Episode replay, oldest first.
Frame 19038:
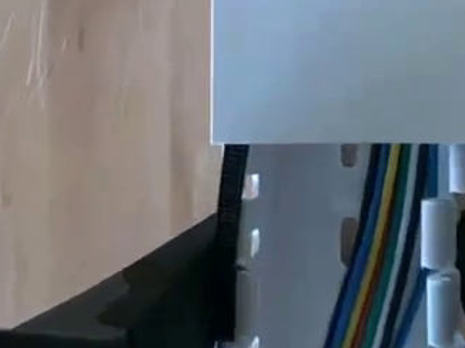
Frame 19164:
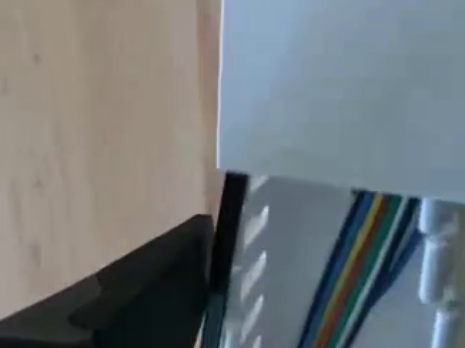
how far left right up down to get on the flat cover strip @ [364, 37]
Adjust 0.2 cm right and 4.7 cm up.
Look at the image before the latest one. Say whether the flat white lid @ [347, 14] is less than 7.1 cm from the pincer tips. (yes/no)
Yes.
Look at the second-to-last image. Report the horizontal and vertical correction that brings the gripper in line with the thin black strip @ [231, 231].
Needs 2.3 cm left and 0.8 cm up to point at the thin black strip @ [231, 231].
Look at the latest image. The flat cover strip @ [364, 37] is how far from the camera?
It's 7.9 cm away.
